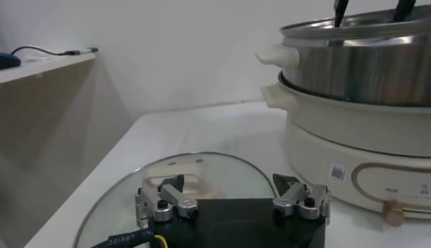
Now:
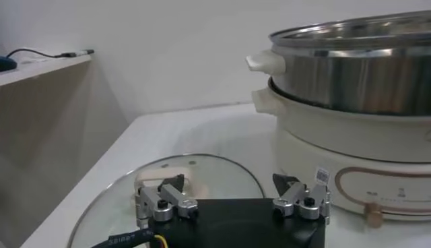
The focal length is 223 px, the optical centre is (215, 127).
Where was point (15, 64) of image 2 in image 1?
[18, 61]
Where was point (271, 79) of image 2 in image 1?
[281, 74]
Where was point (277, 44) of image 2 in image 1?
[289, 37]
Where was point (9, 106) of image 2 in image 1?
[12, 106]
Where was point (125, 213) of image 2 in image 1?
[131, 211]
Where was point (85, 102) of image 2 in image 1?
[88, 101]
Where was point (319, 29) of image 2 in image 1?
[331, 23]
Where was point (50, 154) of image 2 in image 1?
[53, 154]
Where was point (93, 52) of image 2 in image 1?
[97, 50]
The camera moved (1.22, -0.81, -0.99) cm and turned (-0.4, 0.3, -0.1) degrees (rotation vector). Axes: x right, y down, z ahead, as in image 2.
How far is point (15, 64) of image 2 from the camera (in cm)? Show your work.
Match in image 1: (18, 61)
Lens distortion: small
Without the rotation = (18, 61) rotated by (0.4, -0.3, 0.1) degrees = (16, 59)
Disparity in y = 59 - 64 = -5 px, too small to triangulate
Estimated depth ≈ 47.4 cm
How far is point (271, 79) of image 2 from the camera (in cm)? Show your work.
Match in image 1: (281, 74)
Lens distortion: small
Without the rotation = (281, 74) rotated by (0.4, -0.3, 0.1) degrees = (280, 73)
Disparity in x = 280 - 271 = 9 px, too small to triangulate
Estimated depth ≈ 35.7 cm
